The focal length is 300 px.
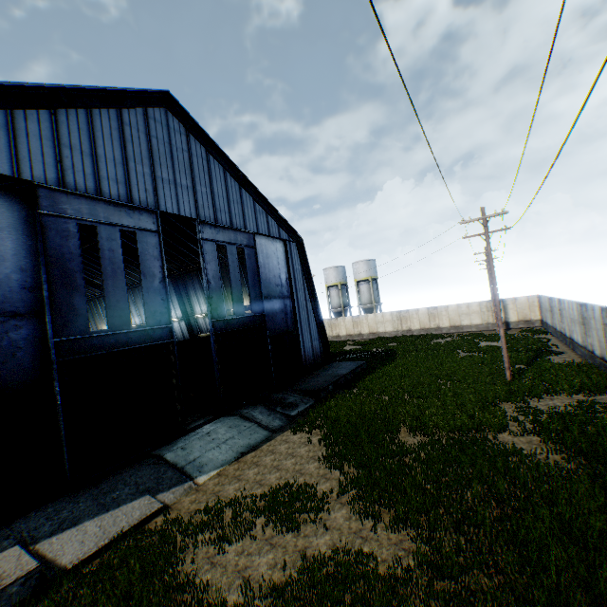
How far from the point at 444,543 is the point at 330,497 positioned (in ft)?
11.2

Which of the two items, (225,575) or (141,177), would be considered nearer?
(225,575)

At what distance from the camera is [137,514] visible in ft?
29.7

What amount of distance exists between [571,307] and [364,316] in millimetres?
26784

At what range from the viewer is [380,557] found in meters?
6.67

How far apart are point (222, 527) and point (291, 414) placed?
316 inches

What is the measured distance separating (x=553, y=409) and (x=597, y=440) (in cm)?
354

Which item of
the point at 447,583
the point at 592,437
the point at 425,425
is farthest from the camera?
the point at 425,425

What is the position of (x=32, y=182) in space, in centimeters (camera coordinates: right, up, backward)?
(-926, 414, -1038)

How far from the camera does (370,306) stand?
170ft

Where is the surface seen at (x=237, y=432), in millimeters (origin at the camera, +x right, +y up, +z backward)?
(-3085, -6014, -14203)

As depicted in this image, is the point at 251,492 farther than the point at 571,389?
No

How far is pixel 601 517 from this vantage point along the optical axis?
631 centimetres

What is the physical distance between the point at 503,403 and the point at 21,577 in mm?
17385

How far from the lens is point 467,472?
9258mm

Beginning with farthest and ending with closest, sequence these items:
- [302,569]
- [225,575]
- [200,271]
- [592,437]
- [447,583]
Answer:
1. [200,271]
2. [592,437]
3. [225,575]
4. [302,569]
5. [447,583]

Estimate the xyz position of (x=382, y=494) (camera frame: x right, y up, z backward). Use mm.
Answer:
(2185, -5274, -8375)

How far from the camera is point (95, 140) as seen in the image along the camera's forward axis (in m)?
12.5

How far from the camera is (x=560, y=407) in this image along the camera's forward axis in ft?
42.7

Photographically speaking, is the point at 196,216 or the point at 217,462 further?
the point at 196,216

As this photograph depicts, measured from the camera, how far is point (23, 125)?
34.5 feet

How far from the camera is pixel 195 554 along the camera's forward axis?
749 cm

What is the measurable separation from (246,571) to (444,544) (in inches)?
171
